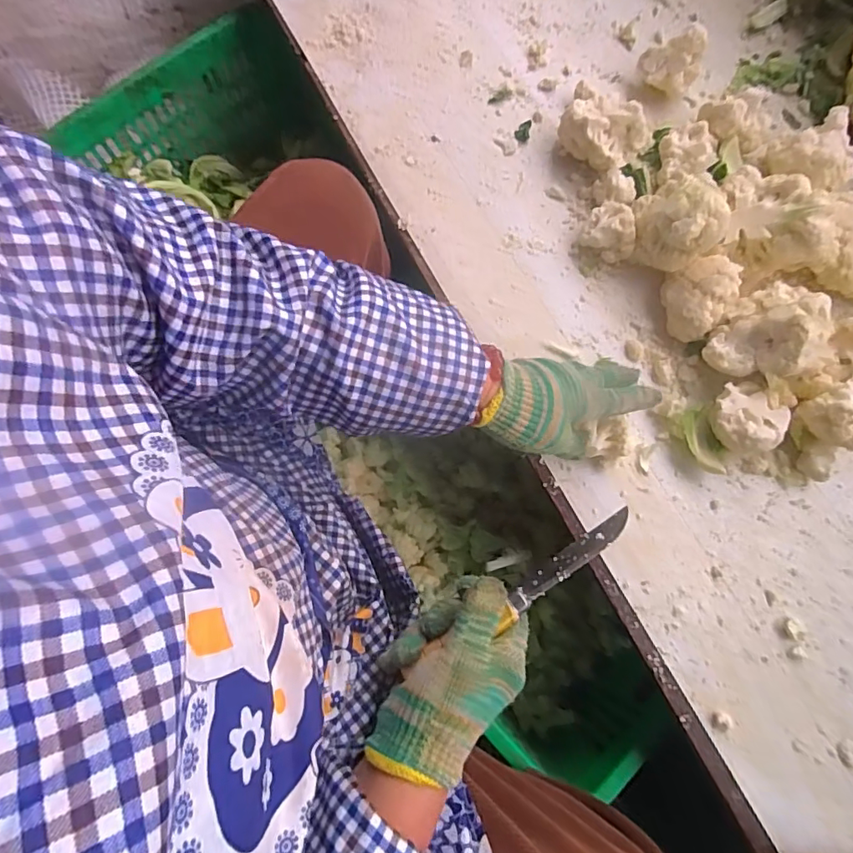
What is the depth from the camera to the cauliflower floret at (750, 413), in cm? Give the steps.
Edges: (709, 417), (791, 417)
Physical size across the view ≈ 7.3 cm
Apparent size = 791 − 709 = 82 px
Focal length ≈ 520 px
Distance from the camera = focal length × physical size / apparent size = 520 × 7.3 / 82 = 46.3 cm
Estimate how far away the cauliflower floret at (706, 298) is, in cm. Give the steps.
Edges: (701, 257), (701, 340)
Physical size across the view ≈ 8.0 cm
Apparent size = 340 − 257 = 83 px
Distance from the camera = focal length × physical size / apparent size = 520 × 8.0 / 83 = 50.1 cm
